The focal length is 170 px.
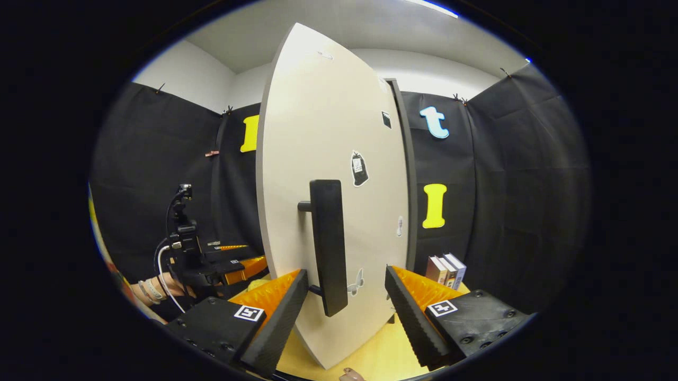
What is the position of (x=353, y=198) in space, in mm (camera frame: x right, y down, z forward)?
(17, 6, 212)

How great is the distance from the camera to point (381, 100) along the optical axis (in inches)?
12.58

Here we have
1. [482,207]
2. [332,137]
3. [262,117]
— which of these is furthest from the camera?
[482,207]

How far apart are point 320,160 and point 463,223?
1.159 meters

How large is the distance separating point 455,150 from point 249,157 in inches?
55.75

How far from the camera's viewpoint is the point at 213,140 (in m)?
1.023

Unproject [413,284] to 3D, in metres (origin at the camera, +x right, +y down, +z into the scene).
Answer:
(0.053, 0.074, 0.098)

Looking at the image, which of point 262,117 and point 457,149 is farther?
point 457,149

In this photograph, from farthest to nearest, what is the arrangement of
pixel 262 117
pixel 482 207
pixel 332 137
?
pixel 482 207
pixel 332 137
pixel 262 117

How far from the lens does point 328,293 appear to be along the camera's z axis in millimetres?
130

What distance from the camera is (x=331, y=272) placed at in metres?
0.135

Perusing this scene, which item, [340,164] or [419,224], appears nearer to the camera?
[340,164]

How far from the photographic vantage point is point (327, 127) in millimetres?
181

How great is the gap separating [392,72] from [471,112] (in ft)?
2.459

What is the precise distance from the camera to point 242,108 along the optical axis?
1.095m

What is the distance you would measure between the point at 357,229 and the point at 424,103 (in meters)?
1.248

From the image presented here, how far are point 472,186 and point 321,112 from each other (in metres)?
1.182

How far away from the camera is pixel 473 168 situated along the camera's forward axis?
35.71 inches

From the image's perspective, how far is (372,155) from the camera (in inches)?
10.20

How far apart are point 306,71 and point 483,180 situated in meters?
1.224

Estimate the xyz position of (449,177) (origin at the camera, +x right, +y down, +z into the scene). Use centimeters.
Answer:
(70.9, -13.0, 93.4)

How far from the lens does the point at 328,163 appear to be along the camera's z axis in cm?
18.0

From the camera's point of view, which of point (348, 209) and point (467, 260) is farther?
point (467, 260)
